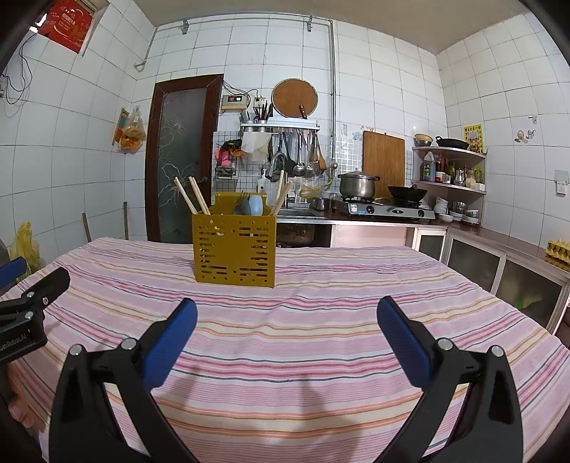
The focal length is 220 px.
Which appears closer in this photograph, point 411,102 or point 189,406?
point 189,406

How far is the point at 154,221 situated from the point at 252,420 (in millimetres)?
1926

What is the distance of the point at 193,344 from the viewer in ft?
0.721

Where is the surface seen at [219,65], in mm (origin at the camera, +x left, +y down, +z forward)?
(568, -1437, 1401)

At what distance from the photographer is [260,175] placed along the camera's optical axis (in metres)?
1.637

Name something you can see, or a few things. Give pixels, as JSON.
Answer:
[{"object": "egg tray", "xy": [558, 248]}]

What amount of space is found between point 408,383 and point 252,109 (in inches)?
70.48

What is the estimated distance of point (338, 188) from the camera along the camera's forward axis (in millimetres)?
1690

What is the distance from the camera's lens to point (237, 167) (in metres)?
1.615

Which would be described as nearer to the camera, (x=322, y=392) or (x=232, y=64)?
(x=322, y=392)

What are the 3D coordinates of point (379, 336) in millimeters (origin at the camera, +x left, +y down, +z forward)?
(-121, 133, 244)

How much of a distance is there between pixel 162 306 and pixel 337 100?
73.67 inches

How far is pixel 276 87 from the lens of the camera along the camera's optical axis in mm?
1481

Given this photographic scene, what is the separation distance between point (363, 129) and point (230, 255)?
5.669 ft

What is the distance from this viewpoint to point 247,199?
42.6 centimetres

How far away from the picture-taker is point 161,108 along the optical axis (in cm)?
144.7

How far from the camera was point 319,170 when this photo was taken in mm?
1616
